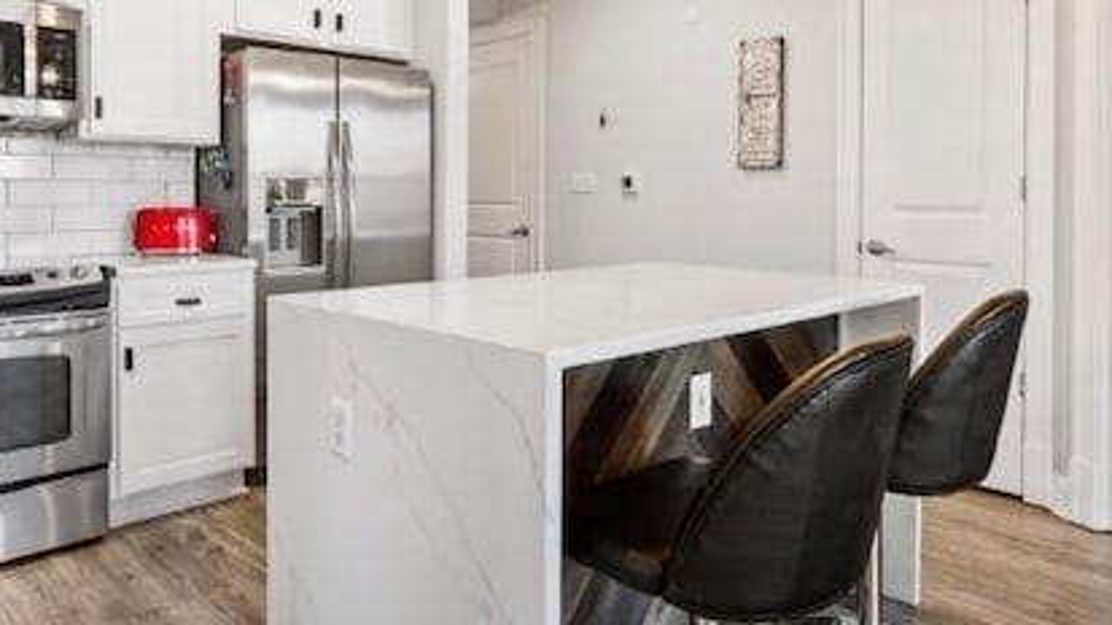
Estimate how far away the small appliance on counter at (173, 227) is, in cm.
352.7
